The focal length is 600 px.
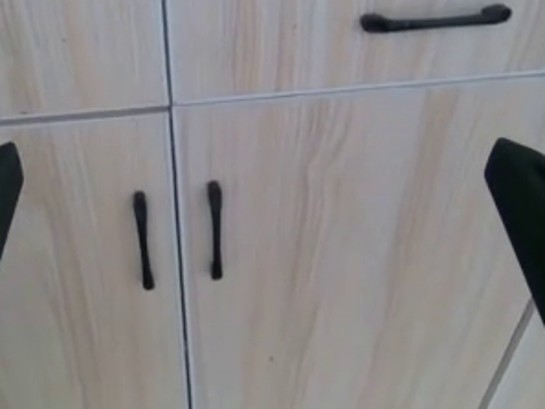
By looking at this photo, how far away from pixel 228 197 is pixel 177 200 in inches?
1.98

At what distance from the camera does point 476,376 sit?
0.92 m

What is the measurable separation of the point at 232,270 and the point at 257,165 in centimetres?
14.5

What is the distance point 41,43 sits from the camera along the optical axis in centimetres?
43.8

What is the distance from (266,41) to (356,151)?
158 millimetres

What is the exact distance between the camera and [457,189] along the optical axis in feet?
2.19

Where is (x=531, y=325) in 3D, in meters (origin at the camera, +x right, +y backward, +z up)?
(0.339, -0.837, -0.160)

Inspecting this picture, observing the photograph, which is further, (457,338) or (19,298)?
(457,338)

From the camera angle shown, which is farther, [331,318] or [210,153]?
[331,318]

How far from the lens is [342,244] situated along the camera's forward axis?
26.53 inches

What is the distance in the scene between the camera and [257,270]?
0.67 metres

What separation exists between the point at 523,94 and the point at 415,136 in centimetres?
11.0

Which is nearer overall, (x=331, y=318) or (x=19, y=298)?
(x=19, y=298)

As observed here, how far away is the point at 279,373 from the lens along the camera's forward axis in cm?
81.3

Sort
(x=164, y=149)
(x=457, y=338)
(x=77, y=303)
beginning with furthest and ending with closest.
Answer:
(x=457, y=338) > (x=77, y=303) > (x=164, y=149)

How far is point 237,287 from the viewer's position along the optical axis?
2.239 ft

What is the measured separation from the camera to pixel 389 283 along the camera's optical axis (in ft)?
2.42

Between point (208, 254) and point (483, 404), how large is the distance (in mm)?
598

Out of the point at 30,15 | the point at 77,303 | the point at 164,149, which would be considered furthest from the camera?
the point at 77,303

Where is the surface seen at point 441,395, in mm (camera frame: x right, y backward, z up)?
(250, -942, -287)

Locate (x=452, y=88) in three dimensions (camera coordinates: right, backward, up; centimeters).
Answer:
(16.4, -56.8, 10.7)

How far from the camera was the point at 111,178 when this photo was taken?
0.54 m

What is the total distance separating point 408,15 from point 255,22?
12.8 cm
